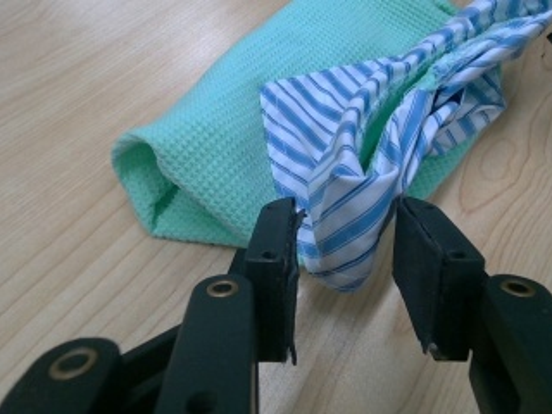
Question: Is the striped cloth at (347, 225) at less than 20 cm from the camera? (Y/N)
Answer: Y

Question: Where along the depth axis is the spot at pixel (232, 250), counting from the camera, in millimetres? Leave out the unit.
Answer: 149

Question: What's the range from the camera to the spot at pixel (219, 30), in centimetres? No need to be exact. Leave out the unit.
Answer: 22

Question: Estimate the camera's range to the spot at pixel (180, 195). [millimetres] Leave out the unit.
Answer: 158

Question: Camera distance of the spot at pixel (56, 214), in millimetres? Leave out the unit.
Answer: 167

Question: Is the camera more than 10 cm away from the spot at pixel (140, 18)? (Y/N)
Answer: Y

